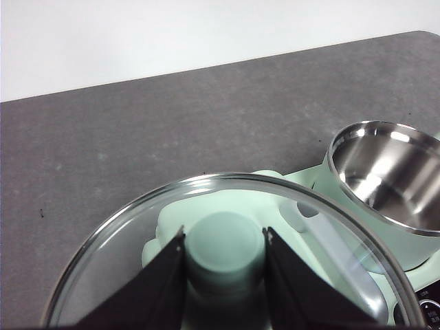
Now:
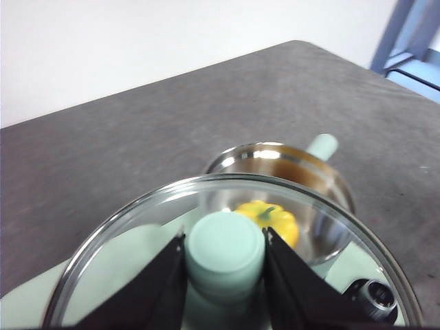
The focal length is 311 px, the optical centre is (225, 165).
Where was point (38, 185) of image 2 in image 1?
[172, 129]
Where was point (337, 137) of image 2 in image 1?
out of view
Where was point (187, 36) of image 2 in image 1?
[314, 14]
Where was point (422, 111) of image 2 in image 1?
out of view
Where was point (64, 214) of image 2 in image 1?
[192, 156]
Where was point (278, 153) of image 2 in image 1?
[406, 135]
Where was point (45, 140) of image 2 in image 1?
[178, 93]
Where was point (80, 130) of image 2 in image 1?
[206, 89]
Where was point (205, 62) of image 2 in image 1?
[324, 41]
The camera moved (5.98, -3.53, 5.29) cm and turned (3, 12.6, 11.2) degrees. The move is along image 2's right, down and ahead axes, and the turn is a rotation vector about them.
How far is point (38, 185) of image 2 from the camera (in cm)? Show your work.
Match in image 1: (172, 129)
Lens distortion: small
With the camera's turn undone = (172, 129) rotated by (-3, -12.6, -11.2) degrees = (93, 162)
Disparity in x = 93 - 38 = 55 px
Pixels from centre = 93 - 225 = -132 px
Depth = (focal length * move right - pixels from centre * move ahead) / disparity = (311 * 5.98 - (-132) * 5.29) / 55 = (1859.78 - (-698.28)) / 55 = 2558.06 / 55 = 46.5 cm
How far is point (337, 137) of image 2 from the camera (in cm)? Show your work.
Match in image 1: out of view, so can't triangulate
Estimated depth ≈ 62.9 cm
